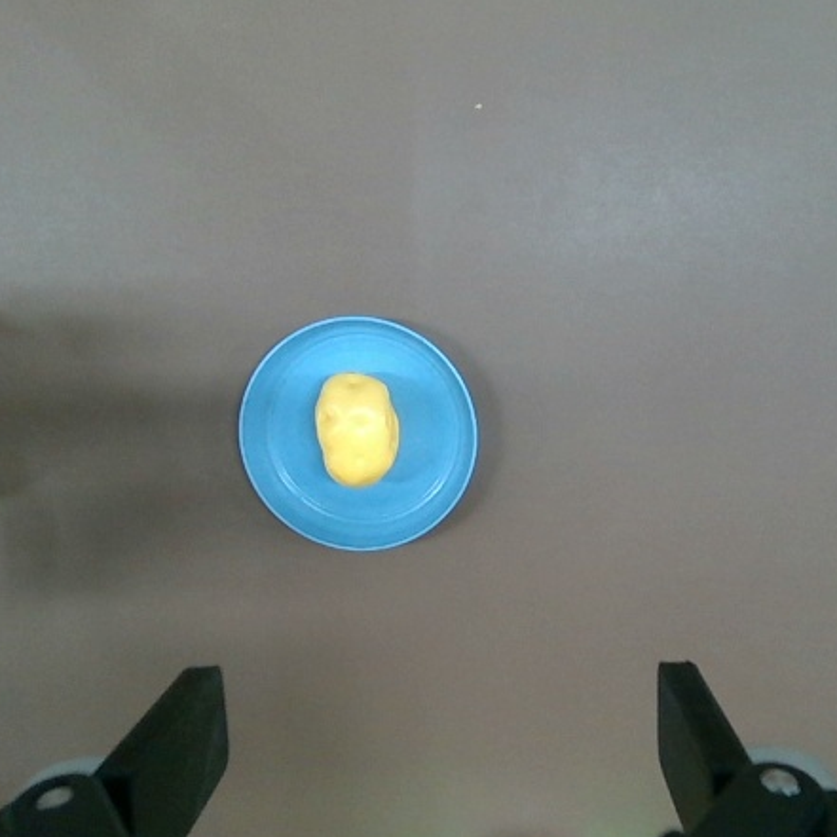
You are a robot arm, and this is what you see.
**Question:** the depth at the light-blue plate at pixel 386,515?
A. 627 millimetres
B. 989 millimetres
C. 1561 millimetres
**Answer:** A

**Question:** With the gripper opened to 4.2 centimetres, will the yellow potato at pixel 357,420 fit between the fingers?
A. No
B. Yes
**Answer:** A

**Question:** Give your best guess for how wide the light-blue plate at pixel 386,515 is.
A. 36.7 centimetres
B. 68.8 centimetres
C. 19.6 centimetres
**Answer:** C

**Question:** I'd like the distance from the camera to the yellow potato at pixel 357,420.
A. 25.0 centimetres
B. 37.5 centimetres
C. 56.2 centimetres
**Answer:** C

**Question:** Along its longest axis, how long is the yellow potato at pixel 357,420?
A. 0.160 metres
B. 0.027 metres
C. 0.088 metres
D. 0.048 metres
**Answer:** C

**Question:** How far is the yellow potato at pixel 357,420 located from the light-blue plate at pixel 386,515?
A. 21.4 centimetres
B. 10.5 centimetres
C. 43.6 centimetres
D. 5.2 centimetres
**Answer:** B

